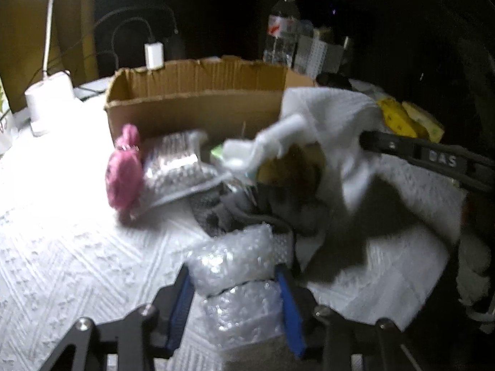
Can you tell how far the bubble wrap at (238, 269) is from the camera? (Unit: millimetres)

99 mm

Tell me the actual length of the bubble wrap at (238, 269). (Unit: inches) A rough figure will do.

2 in

